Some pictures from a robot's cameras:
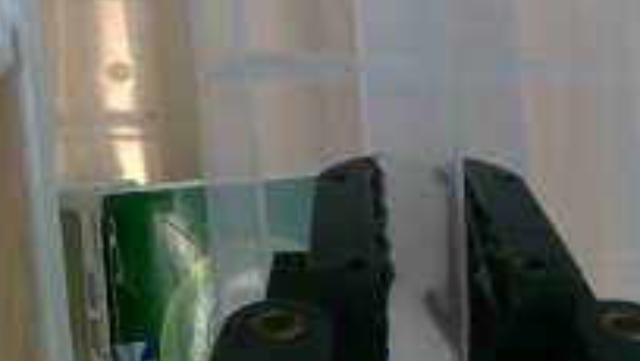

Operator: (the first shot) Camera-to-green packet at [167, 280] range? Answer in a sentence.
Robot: The green packet at [167, 280] sits 166 mm from the camera.
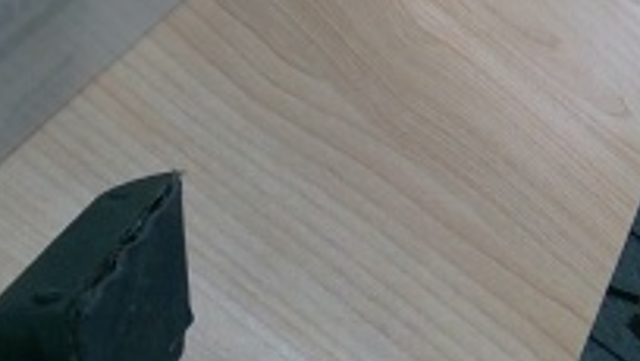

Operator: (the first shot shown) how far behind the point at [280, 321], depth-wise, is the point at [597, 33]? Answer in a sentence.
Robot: The camera's distance to the point at [597, 33] is greater than its distance to the point at [280, 321] by 118 mm.
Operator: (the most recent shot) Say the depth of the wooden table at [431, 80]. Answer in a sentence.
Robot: The z-distance from the camera to the wooden table at [431, 80] is 244 mm.
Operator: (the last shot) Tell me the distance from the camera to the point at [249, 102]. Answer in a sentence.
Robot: The distance between the lens and the point at [249, 102] is 214 mm.
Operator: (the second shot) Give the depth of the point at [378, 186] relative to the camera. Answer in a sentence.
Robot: The camera's distance to the point at [378, 186] comes out to 221 mm.
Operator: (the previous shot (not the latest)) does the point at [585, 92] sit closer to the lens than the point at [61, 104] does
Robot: yes
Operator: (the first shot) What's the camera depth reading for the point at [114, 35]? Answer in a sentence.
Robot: The point at [114, 35] appears at a camera distance of 247 mm.
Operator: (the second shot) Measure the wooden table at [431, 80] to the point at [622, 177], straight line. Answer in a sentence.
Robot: The wooden table at [431, 80] and the point at [622, 177] sit about 90 mm from each other.
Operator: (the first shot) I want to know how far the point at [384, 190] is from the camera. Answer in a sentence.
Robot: The estimated depth of the point at [384, 190] from the camera is 99 mm.
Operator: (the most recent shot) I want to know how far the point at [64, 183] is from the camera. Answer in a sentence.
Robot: Relative to the camera, the point at [64, 183] sits at a depth of 185 mm.
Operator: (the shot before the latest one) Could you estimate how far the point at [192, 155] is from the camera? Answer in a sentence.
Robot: The camera's distance to the point at [192, 155] comes out to 260 mm.
